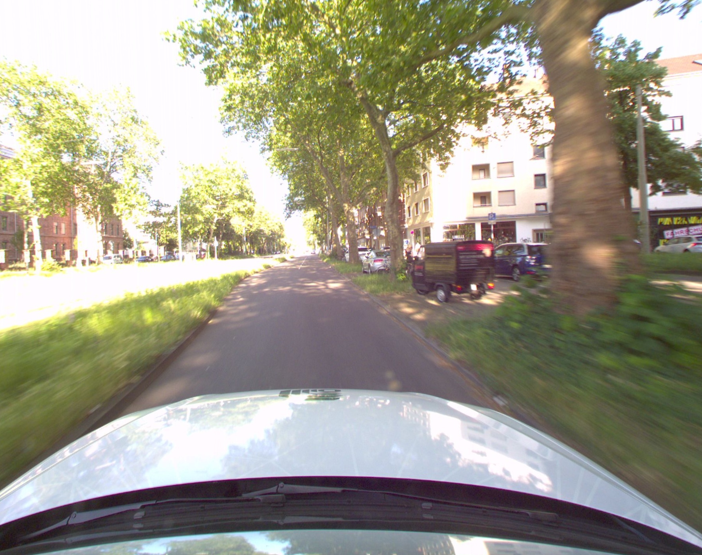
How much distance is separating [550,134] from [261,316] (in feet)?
20.7

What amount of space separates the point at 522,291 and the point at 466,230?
4703cm

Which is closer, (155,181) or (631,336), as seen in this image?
(631,336)

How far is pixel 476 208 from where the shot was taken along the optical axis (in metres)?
41.0

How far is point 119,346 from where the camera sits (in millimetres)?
4224

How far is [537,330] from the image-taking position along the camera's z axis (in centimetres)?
478

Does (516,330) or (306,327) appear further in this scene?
(306,327)

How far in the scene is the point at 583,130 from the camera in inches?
185

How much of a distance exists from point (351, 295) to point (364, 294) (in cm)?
59

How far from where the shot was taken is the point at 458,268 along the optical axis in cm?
974

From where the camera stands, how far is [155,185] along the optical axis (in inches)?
1878

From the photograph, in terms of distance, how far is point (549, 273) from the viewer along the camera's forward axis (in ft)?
16.4

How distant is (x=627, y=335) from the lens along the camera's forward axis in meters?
4.01

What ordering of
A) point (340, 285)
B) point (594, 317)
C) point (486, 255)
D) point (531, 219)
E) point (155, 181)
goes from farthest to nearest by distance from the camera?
point (155, 181), point (531, 219), point (340, 285), point (486, 255), point (594, 317)

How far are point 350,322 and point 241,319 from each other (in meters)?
2.38

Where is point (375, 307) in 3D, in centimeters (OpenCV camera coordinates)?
(56, 73, 983)

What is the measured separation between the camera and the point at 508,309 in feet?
17.0

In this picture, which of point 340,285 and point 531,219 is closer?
point 340,285

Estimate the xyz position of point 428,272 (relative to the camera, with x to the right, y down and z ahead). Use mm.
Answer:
(2005, -165, 10522)

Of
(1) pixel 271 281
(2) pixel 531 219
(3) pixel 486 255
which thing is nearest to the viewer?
(3) pixel 486 255

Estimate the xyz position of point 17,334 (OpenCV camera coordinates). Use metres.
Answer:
(-5.18, 0.89, 5.38)

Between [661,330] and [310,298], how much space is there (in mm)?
8941

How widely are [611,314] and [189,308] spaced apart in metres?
6.61
